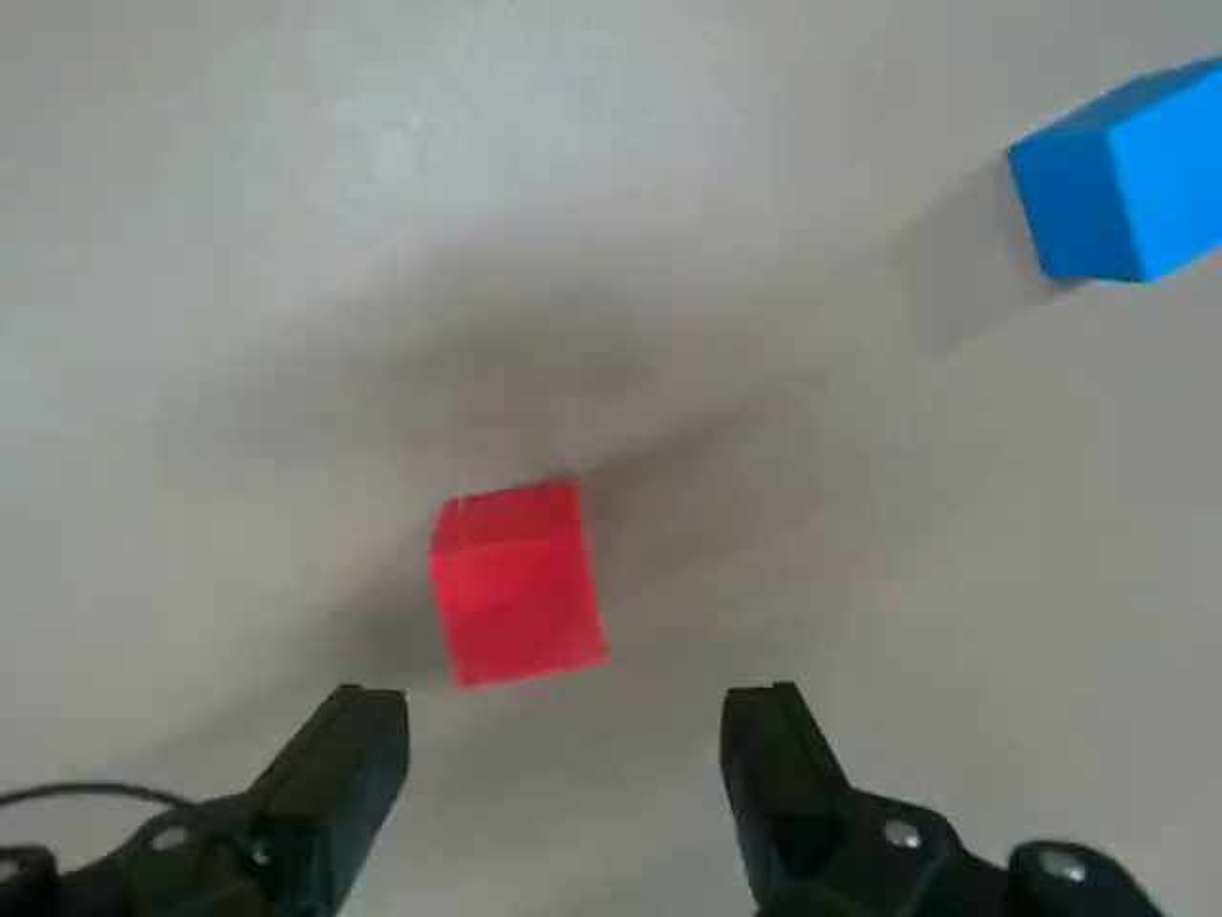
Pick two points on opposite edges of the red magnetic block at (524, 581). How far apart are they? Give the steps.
True size ≈ 3.3 cm
Opposite edges: (436, 598), (590, 570)
Size in pixels = √((590 − 436)² + (598 − 570)²) = 157 px
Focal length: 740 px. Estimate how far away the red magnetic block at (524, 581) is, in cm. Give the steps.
Depth = focal length × true size / size in pixels = 740 × 3.3 / 157 = 15.6 cm
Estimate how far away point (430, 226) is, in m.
0.174
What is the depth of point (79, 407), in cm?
17.8
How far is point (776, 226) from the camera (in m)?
0.182
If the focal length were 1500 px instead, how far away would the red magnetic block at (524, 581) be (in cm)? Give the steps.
Depth = focal length × true size / size in pixels = 1500 × 3.3 / 157 = 31.5 cm
